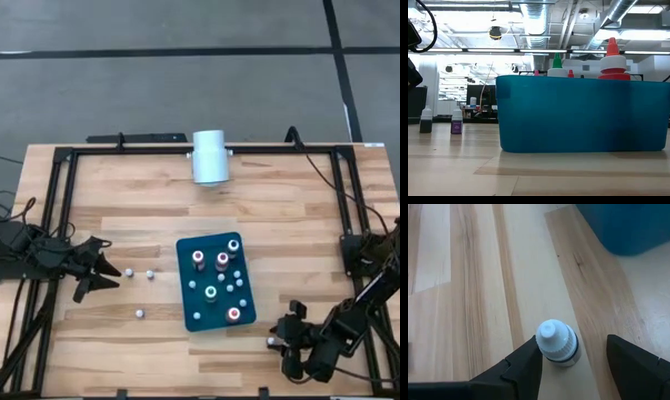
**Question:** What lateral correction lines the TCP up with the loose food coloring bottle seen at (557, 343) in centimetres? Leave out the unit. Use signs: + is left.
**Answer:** 1.1

